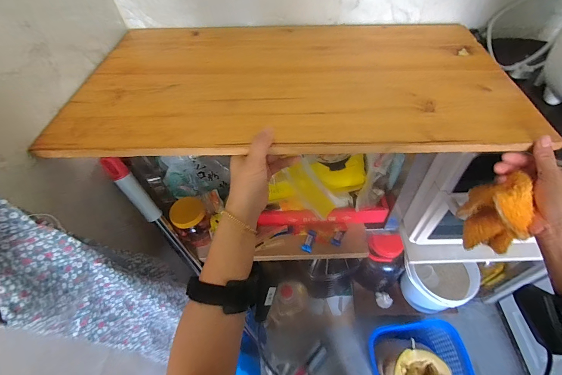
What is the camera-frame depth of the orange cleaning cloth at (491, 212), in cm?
35.8
